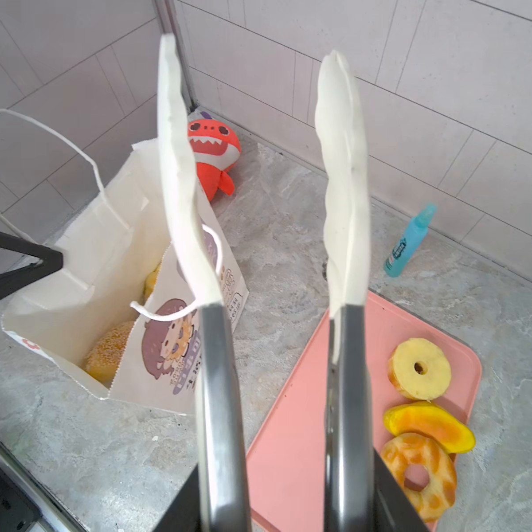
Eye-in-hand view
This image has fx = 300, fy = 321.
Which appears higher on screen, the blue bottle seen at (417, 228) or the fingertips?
the blue bottle seen at (417, 228)
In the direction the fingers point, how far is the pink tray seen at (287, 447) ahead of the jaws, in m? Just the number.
0.239
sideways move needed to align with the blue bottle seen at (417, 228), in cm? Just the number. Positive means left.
-20.4
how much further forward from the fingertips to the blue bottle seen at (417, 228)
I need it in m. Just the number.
0.384
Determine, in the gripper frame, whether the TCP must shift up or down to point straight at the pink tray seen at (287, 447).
down
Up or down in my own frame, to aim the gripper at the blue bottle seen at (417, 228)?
down
